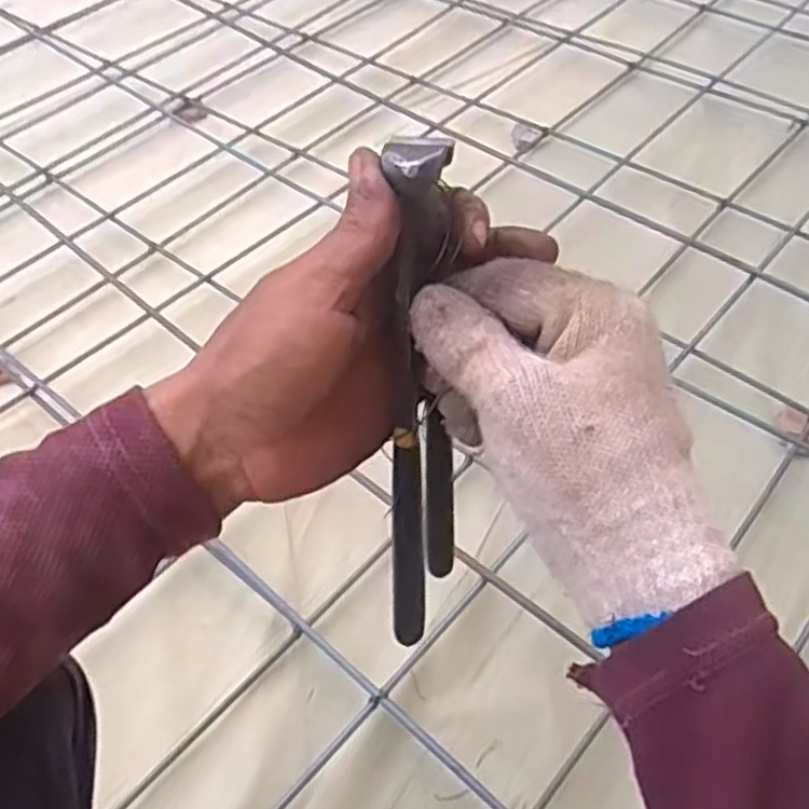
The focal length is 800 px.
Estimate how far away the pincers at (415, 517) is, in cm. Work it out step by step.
Opposite edges: (415, 136), (415, 644)
Real span ≈ 20.9 cm
Span in pixels = 644 - 136 = 508 px
Distance = focal length * real span / span in pixels = 800 * 20.9 / 508 = 32.9 cm
